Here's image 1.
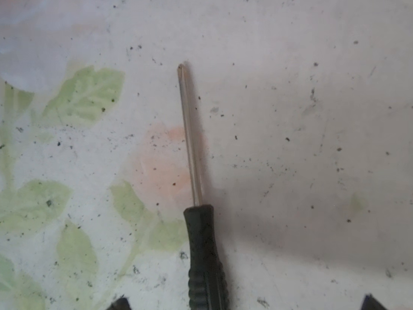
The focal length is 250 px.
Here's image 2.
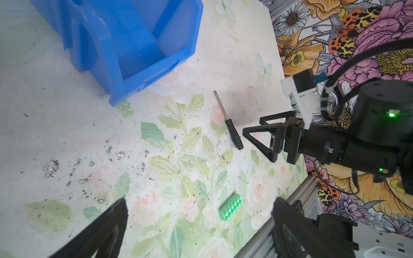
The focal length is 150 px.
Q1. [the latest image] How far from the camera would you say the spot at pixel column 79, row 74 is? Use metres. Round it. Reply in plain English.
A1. Relative to the camera, the spot at pixel column 79, row 74 sits at a depth of 0.19m.

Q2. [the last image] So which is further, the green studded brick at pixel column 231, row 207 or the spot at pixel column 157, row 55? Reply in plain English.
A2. Looking at the green studded brick at pixel column 231, row 207 and the spot at pixel column 157, row 55, the one further back is the green studded brick at pixel column 231, row 207.

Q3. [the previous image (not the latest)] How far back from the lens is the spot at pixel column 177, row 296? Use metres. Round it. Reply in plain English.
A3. The spot at pixel column 177, row 296 has a depth from the camera of 0.15m.

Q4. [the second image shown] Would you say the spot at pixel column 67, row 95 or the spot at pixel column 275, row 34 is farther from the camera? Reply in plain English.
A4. For the spot at pixel column 67, row 95 versus the spot at pixel column 275, row 34, the deeper object is the spot at pixel column 275, row 34.

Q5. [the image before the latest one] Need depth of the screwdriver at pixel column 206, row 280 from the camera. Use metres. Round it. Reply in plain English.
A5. The depth of the screwdriver at pixel column 206, row 280 is 0.13m.

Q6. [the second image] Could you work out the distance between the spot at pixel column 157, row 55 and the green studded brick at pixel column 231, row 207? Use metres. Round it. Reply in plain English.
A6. Going straight from the spot at pixel column 157, row 55 to the green studded brick at pixel column 231, row 207 covers 0.31m.

